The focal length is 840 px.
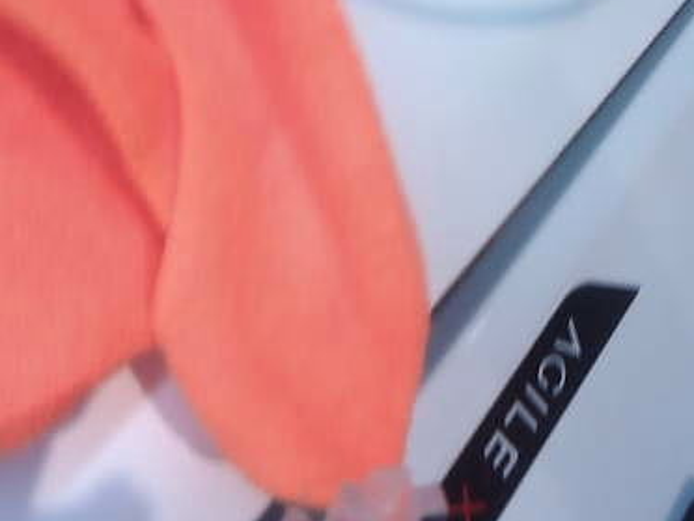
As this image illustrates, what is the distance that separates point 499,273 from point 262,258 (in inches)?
4.32

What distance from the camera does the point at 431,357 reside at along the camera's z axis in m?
0.265

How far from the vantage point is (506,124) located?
0.278m

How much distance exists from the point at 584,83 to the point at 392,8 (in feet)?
0.278

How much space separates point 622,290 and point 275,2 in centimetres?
18.3

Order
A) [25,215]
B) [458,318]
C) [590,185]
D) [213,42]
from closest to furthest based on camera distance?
[25,215], [213,42], [458,318], [590,185]

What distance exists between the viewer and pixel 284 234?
201mm

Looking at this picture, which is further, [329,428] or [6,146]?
[329,428]

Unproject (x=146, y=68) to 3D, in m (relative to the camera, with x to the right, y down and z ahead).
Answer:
(-0.042, -0.040, 0.179)

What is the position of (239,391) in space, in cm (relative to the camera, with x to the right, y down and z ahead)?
(-2.3, 2.8, 18.6)

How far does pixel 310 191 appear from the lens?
20.1cm

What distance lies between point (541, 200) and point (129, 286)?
0.162 meters

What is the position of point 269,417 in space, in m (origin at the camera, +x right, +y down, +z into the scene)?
(-0.017, 0.034, 0.190)

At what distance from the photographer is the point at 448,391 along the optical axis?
0.268m

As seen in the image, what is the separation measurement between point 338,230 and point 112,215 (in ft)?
0.168

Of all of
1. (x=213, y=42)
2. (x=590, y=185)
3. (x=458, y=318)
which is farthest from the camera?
(x=590, y=185)

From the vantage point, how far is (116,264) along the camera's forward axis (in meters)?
0.178

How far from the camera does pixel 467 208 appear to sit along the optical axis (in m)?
0.269

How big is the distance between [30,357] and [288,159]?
7.1cm

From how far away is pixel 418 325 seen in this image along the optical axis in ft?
0.669

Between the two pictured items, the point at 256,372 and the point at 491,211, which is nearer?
the point at 256,372

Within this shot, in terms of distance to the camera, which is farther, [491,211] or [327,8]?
[491,211]

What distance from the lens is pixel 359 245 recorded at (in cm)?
19.9
